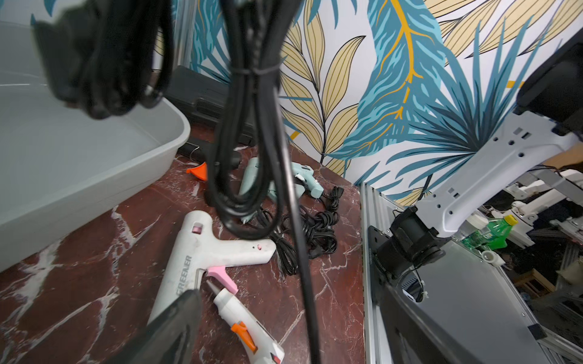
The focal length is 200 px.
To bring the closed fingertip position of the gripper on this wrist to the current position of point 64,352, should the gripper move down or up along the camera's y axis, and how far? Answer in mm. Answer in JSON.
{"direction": "down", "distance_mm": 95}

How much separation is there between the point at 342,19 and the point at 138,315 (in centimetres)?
67.9

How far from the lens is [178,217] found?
0.32m

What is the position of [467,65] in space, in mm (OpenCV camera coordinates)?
(440, -269, 506)

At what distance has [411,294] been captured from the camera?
17.31 inches

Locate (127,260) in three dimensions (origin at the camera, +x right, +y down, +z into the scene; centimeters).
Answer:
(-20.3, 9.3, 25.3)

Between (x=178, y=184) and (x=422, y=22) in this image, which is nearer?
(x=178, y=184)

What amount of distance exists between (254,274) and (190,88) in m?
0.42

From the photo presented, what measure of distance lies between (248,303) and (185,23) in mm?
745

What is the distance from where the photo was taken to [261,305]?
11.40 inches

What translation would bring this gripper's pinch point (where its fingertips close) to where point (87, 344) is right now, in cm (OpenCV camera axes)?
(-19.4, 9.5, 9.8)

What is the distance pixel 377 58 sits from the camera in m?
0.54

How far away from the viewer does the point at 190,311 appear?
3.33 inches

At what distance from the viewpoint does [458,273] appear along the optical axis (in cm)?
58.2

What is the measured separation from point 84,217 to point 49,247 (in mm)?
45

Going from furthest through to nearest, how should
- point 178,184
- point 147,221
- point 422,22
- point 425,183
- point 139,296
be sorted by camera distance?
point 425,183, point 422,22, point 178,184, point 147,221, point 139,296

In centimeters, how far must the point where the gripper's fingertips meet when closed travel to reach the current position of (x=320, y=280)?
29.6

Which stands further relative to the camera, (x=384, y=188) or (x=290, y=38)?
(x=384, y=188)

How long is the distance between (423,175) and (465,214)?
38.0 centimetres

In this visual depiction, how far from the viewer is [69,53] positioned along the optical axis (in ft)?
0.21

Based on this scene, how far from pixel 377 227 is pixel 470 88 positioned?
41.3 centimetres

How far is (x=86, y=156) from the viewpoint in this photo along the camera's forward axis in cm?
31.5

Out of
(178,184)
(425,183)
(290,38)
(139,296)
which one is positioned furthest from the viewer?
(425,183)

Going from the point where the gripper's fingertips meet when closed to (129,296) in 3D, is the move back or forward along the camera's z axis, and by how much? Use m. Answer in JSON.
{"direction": "forward", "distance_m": 0.135}

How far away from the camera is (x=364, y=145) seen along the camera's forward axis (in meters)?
0.67

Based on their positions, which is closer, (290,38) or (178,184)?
(178,184)

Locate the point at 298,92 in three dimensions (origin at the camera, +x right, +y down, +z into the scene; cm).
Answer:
(2.6, -25.9, 63.9)
